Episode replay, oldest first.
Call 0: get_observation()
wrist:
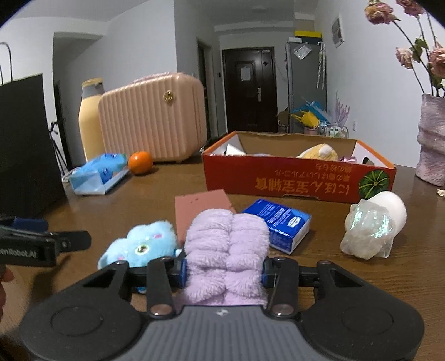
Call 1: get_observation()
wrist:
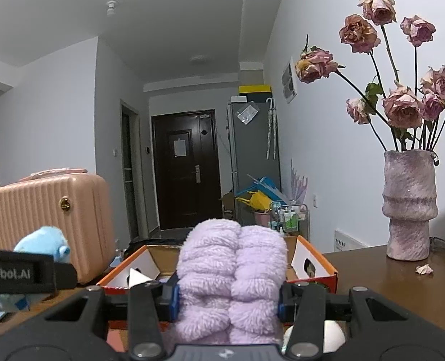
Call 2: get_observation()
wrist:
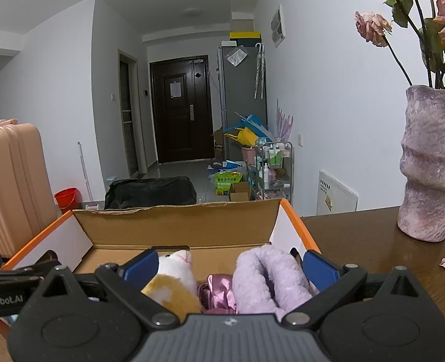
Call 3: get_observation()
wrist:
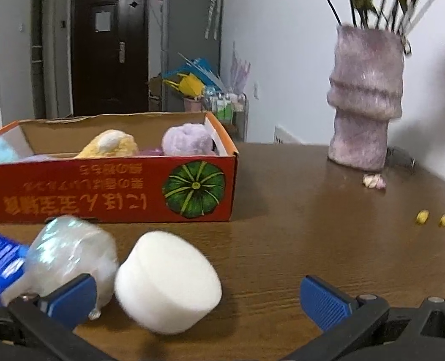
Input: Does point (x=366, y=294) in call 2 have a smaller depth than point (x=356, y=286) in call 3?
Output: yes
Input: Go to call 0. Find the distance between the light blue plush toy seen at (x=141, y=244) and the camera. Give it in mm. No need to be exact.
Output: 186 millimeters
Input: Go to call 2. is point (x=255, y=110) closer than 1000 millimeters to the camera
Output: no
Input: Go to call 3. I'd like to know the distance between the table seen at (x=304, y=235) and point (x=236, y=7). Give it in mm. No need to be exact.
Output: 2346 millimeters
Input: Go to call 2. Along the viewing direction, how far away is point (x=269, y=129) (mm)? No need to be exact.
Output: 2660 millimeters
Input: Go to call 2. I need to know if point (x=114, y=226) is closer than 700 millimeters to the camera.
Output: yes
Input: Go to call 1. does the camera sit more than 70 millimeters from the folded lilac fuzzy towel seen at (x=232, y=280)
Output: yes
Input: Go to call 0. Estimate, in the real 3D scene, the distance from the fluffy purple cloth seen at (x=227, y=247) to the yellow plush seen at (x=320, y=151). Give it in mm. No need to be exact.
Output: 275 millimeters
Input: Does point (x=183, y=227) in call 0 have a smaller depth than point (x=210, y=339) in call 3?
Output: no
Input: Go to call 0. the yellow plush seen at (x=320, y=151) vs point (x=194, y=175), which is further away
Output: point (x=194, y=175)
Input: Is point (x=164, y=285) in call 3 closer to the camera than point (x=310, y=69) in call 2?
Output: yes
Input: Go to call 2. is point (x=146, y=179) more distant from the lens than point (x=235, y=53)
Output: no
